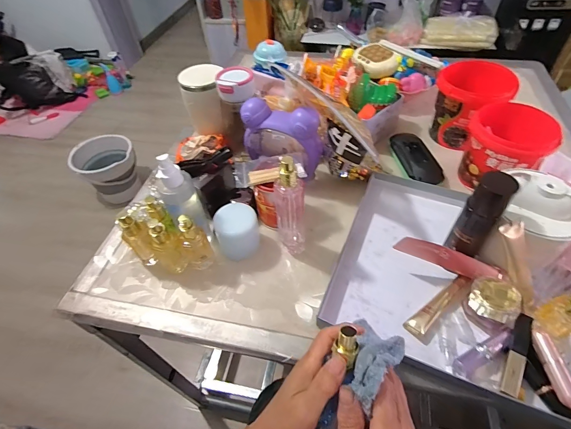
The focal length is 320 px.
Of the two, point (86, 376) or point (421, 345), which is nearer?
point (421, 345)

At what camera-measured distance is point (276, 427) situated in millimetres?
272

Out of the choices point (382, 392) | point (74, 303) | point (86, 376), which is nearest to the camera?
point (382, 392)

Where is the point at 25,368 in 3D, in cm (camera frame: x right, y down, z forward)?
(-96.3, 57.0, 123.1)

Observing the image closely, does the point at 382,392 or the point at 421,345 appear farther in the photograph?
the point at 421,345

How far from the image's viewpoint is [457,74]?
1.932ft

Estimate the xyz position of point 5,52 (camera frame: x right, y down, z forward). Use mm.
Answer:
(-1527, -887, 1762)

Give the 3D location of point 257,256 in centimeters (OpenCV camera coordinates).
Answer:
(-4.2, 6.5, 50.4)

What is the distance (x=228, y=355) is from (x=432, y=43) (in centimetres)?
168.6

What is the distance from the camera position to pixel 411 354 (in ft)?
1.287

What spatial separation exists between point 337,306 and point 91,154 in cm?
135.6

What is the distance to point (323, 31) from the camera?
5.489 feet

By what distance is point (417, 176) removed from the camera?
1.865 feet

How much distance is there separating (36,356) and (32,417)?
0.477m

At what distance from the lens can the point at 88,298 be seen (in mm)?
464

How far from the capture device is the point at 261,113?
1.694 ft

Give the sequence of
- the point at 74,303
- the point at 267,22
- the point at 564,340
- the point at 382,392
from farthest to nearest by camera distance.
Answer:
the point at 267,22, the point at 74,303, the point at 564,340, the point at 382,392

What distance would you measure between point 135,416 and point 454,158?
107.9 centimetres

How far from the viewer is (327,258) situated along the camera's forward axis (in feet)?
1.638

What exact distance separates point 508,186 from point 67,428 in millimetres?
1172

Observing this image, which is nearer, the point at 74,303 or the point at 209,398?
the point at 74,303

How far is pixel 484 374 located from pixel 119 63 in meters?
2.613

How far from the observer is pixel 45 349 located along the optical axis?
1305 millimetres
